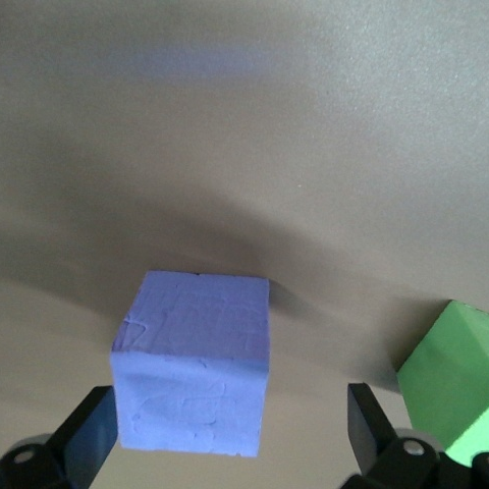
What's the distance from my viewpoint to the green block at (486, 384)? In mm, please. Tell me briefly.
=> 161 mm.
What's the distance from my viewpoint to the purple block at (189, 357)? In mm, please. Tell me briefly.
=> 147 mm.
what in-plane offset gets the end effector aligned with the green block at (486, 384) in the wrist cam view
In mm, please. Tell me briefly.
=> Translate 104 mm to the right and 3 mm up.
